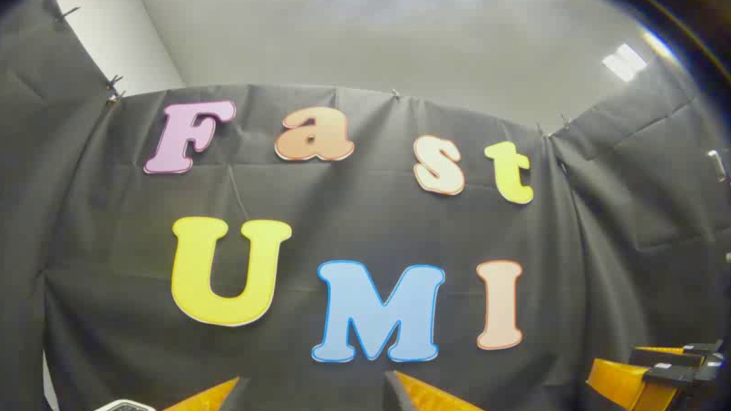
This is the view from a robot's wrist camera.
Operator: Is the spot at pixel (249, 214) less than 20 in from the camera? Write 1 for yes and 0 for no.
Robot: 0
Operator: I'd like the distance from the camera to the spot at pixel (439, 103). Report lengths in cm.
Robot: around 112.1 cm
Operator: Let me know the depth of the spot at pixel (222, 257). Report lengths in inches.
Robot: around 29.0 in
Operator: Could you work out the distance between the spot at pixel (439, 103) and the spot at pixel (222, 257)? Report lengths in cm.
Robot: around 104.3 cm
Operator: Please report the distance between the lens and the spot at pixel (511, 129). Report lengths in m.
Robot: around 1.146 m
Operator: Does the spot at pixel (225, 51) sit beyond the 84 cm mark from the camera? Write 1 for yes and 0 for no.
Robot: 1
